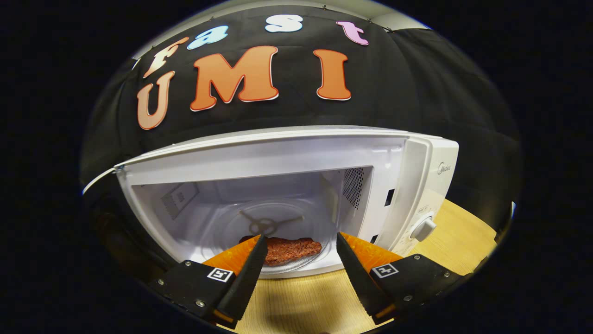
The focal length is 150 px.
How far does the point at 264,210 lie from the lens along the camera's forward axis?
0.32 metres

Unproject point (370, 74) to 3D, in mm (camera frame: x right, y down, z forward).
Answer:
(341, -510, 478)

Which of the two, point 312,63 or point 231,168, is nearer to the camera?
point 231,168

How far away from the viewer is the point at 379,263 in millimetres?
71

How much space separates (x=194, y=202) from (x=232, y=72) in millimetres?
512

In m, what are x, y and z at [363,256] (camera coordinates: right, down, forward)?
(0.051, 0.075, 0.086)

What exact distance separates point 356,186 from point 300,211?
0.19 m

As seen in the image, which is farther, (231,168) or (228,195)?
(228,195)

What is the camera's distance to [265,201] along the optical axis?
14.02 inches

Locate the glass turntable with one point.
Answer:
(222, 222)

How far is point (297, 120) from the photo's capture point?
0.52 m

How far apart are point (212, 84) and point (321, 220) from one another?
614 mm

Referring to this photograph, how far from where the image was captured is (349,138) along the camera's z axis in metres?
0.10

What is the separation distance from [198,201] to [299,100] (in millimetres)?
489

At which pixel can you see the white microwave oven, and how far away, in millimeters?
[417, 157], 97 millimeters

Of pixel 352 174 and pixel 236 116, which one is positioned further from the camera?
pixel 236 116

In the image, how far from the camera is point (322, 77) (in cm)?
46.5

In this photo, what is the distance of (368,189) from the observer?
0.13 metres

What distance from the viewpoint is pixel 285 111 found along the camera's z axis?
493 millimetres
